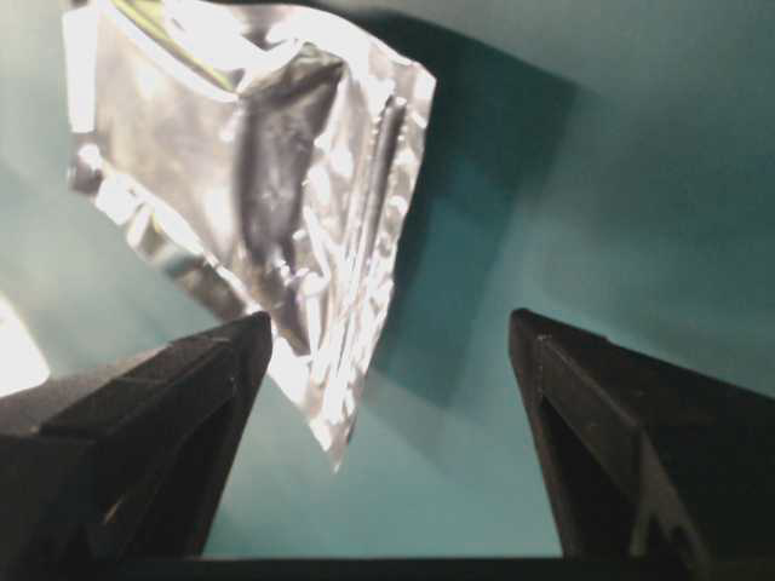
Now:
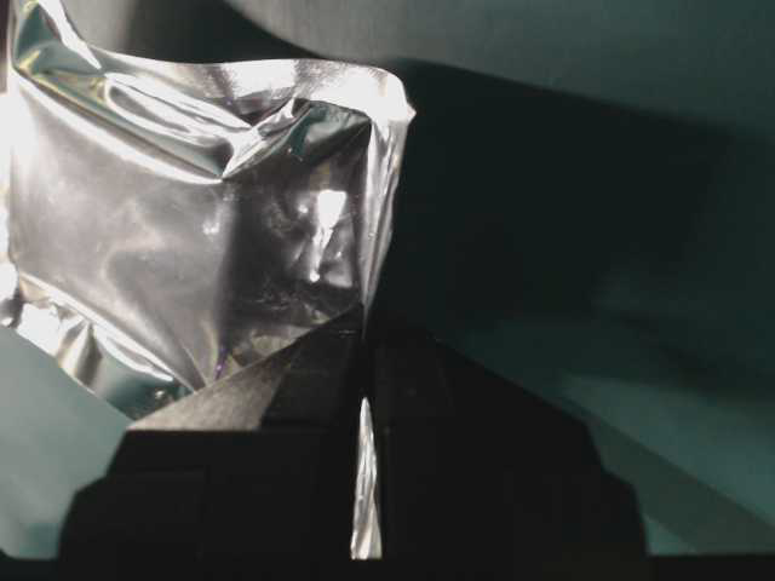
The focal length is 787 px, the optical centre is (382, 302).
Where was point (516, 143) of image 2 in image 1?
[458, 82]
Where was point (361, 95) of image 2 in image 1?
[342, 36]
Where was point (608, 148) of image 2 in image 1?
[521, 91]
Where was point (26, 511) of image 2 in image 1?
[88, 362]
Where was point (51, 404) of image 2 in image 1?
[107, 274]
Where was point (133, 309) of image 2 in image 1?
[170, 198]
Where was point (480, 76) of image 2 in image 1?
[432, 26]
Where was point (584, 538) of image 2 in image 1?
on the gripper
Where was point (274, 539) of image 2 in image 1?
on the gripper
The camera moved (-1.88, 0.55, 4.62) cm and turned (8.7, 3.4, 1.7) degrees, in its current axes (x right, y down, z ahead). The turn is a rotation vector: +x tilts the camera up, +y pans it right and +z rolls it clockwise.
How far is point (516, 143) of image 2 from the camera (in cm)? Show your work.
In image 1: (458, 82)
Lens distortion: small
With the camera's turn undone = (458, 82) rotated by (-8.7, -3.4, -1.7) degrees = (405, 206)
Disparity in x = 405 - 516 = -111 px
Pixels from centre = 405 - 382 = 23 px
Depth = (focal length * move right - pixels from centre * move ahead) / disparity = (787 * (-1.88) - 23 * 4.62) / (-111) = (-1479.56 - 106.26) / (-111) = -1585.82 / (-111) = 14.3 cm
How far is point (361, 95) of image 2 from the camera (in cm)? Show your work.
In image 1: (342, 36)
Lens distortion: small
With the camera's turn undone = (342, 36) rotated by (-8.7, -3.4, -1.7) degrees = (291, 165)
Disparity in x = 291 - 361 = -70 px
Pixels from centre = 291 - 382 = -91 px
Depth = (focal length * move right - pixels from centre * move ahead) / disparity = (787 * (-1.88) - (-91) * 4.62) / (-70) = (-1479.56 - (-420.42)) / (-70) = -1059.14 / (-70) = 15.1 cm
